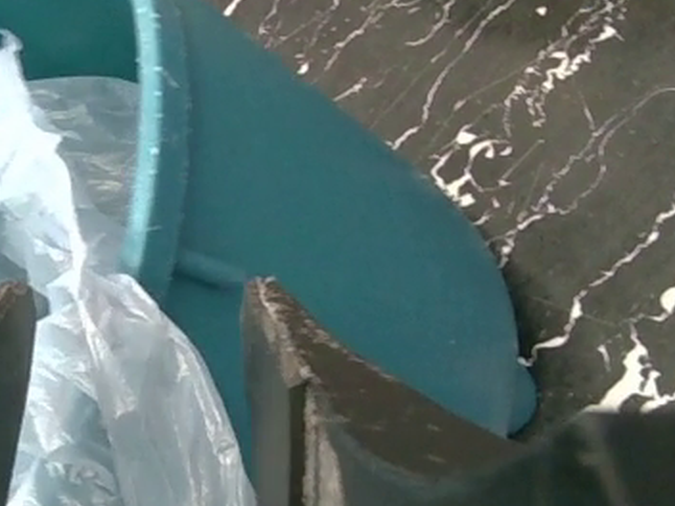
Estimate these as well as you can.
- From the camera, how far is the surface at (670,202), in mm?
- Roughly 387 mm from the viewpoint.
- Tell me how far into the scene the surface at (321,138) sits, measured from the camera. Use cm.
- The depth is 25.4 cm.
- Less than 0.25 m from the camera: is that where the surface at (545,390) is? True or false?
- False.
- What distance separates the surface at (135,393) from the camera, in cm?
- Maybe 15.6 cm.
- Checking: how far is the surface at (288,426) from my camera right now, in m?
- It's roughly 0.083 m from the lens.
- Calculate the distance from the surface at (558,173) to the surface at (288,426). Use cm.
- Somewhere around 35.4 cm.
